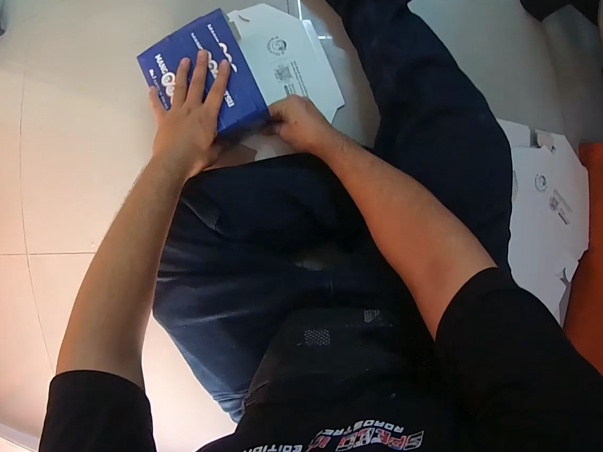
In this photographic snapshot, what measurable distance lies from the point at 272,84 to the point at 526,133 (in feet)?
1.654

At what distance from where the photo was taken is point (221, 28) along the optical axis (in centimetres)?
39.4

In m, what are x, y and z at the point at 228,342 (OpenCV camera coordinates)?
(-0.090, 0.149, 0.390)

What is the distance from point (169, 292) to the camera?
391 mm

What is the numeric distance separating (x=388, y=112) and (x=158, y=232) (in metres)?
0.326

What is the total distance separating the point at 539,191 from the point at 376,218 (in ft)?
1.427

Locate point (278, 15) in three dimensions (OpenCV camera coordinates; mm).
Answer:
(-26, -374, 492)

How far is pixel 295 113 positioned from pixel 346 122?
0.113 meters

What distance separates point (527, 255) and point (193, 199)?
61.4 cm

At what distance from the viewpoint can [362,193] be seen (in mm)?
375

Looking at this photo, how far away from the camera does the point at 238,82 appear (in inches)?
15.98

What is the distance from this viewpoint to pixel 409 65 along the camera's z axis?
0.394 meters

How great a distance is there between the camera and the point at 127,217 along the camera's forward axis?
0.305 m

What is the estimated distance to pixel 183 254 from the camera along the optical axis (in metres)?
0.389

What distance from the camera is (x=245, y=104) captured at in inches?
16.09

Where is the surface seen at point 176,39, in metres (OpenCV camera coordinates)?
(-0.170, -0.277, 0.396)

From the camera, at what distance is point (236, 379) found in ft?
1.299

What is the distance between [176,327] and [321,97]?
422 millimetres
